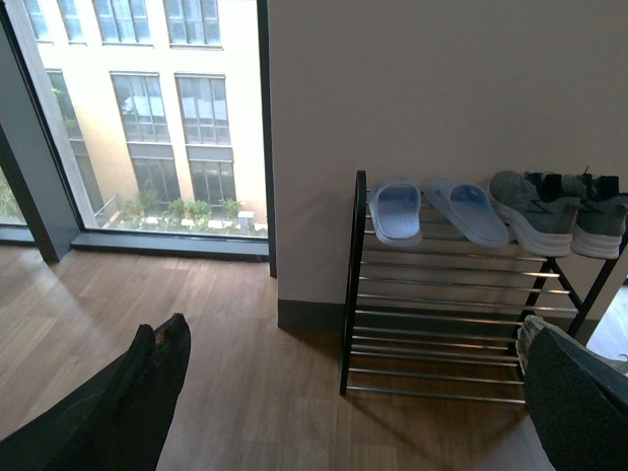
Q: Estimate how far the spot at (216, 11) lies from the spot at (28, 304) in the physical scene.
A: 1071 millimeters.
Q: Estimate the camera's range to the spot at (220, 368).
A: 1067 millimeters.
Q: Does the camera see the spot at (28, 304) from a shorter distance than the spot at (387, 30)?
A: No.
